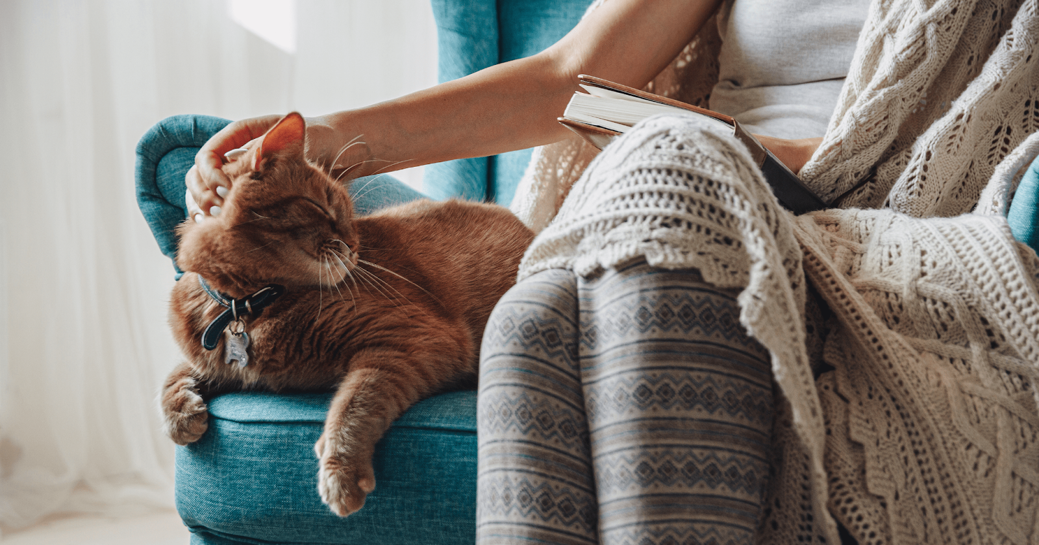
Measured in 3D, the distance from the open book at 640,106 to the ginger cat at 332,303 is 325 millimetres.
Of point 977,329 and the open book at 640,106, the camera is farther from the open book at 640,106.
The camera sees the ginger cat at 332,303 at a depth of 678 millimetres.
Seen from the camera, point 838,446 lies at a depth of 451 millimetres.
